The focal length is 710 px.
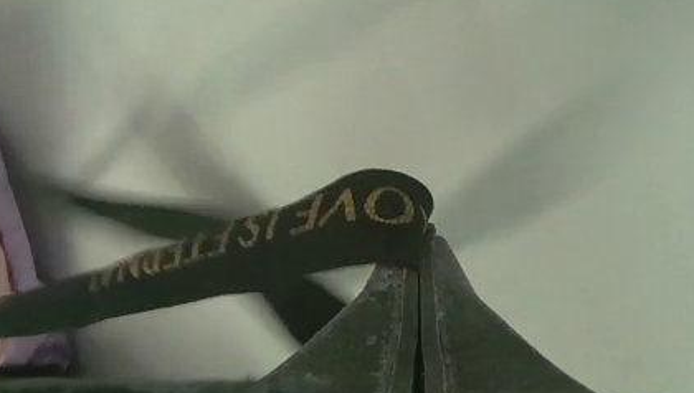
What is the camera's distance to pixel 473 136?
220mm

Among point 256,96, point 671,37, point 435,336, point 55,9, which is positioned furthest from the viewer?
point 55,9

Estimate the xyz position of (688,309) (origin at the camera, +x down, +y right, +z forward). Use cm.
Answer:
(3.1, 9.4, 18.8)

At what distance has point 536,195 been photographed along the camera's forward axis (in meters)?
0.210

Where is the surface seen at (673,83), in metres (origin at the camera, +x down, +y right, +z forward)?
(-0.031, 0.088, 0.183)

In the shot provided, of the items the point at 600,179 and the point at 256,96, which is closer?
the point at 600,179

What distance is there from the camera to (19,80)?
36.1 cm

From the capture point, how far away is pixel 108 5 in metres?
0.316

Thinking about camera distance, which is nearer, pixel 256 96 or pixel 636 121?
pixel 636 121

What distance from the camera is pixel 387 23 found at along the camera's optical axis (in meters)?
0.234

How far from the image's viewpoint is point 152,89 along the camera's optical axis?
305 millimetres

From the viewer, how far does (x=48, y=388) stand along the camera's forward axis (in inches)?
1.39

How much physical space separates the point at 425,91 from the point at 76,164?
188 mm

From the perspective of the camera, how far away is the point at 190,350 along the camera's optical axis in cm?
30.8

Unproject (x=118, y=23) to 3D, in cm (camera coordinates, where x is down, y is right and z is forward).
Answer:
(-7.4, -9.6, 31.3)

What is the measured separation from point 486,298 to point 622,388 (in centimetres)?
4.8

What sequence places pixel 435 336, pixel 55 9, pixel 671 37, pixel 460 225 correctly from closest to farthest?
pixel 435 336
pixel 671 37
pixel 460 225
pixel 55 9

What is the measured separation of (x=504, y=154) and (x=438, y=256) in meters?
0.097

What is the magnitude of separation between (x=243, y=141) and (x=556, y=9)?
0.430 ft

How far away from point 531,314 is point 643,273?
0.038 metres

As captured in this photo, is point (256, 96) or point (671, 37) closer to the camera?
point (671, 37)

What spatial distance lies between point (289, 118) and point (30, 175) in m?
0.167

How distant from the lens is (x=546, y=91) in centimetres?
20.4
